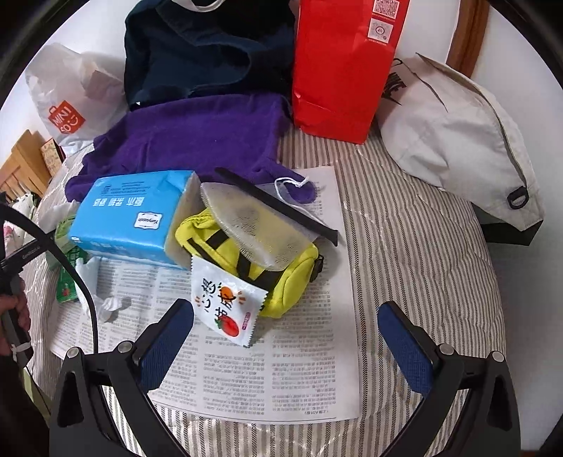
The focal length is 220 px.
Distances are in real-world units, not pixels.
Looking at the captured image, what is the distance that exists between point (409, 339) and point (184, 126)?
1.329ft

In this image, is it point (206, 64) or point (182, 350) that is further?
point (206, 64)

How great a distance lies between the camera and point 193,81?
312 millimetres

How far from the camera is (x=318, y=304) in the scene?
7.23 inches

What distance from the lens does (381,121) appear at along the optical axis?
0.932 ft

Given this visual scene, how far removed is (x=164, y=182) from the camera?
6.86 inches

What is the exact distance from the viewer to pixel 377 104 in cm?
23.0

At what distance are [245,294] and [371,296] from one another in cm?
11.9

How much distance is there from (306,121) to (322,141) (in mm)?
39

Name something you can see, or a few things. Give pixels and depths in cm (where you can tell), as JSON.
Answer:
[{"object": "sachet", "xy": [225, 306], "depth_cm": 14.9}, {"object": "yellow pouch", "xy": [278, 274], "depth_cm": 14.8}, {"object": "purple towel", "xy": [190, 144], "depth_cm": 27.9}, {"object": "mesh bag", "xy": [253, 221]}, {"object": "blue tissue pack", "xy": [130, 214], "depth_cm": 15.6}, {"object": "newspaper", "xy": [267, 369], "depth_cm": 15.4}]

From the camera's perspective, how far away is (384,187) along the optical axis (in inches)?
10.11

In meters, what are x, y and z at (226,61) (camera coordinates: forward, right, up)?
(0.296, -0.113, 0.339)

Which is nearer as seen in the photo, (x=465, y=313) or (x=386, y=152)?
(x=465, y=313)

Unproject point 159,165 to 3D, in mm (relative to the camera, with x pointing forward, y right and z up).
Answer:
(261, -183, 108)

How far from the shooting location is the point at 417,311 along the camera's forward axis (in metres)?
0.180

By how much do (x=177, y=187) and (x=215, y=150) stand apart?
0.123 metres

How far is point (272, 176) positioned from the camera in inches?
8.40

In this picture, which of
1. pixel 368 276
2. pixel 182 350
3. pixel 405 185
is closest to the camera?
pixel 182 350
